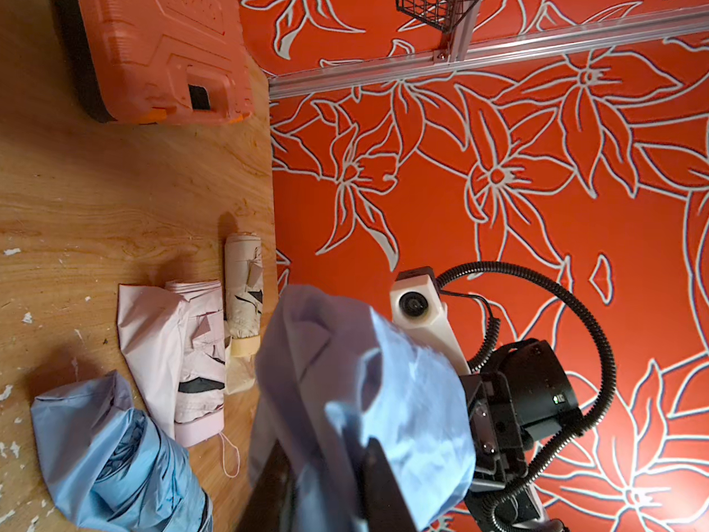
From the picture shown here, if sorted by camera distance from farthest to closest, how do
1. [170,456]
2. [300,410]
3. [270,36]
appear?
[270,36], [170,456], [300,410]

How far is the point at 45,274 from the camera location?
25.5cm

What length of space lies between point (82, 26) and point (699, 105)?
0.98 metres

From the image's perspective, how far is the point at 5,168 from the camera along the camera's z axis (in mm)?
227

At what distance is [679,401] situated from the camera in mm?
742

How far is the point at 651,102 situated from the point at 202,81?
823 mm

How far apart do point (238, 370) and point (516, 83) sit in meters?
0.74

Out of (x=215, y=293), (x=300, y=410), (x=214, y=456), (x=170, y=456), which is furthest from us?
(x=214, y=456)

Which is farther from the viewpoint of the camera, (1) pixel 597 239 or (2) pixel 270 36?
(1) pixel 597 239

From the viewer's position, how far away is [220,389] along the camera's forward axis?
412mm

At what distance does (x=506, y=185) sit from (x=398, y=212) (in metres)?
0.22

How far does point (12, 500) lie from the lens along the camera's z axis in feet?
0.75

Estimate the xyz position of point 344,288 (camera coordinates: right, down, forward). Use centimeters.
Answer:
(-2.3, 4.3, 82.6)

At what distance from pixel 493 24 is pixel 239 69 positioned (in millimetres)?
508

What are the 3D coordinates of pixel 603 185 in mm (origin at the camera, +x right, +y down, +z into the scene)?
(476, -148, 761)

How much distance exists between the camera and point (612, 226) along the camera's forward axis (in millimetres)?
758

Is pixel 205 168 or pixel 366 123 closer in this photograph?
pixel 205 168

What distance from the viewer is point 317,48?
73.0 cm

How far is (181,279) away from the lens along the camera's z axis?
42.4 centimetres

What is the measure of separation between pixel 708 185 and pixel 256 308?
83.6cm

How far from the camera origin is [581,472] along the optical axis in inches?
30.10

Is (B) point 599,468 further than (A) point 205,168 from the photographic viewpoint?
Yes

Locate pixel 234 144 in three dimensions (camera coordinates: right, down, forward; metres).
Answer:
(-0.192, -0.182, 0.579)
